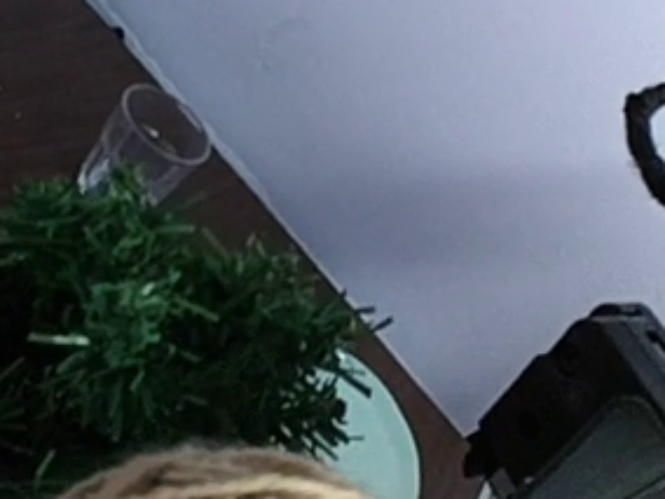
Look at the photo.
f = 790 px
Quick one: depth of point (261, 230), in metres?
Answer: 0.775 metres
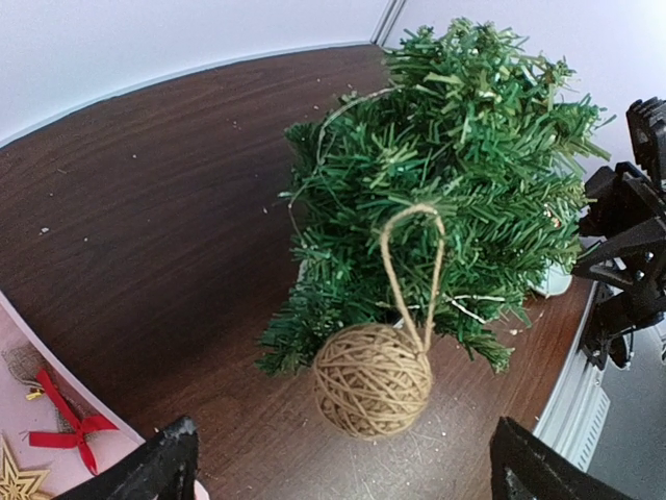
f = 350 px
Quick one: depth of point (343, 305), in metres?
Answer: 0.165 metres
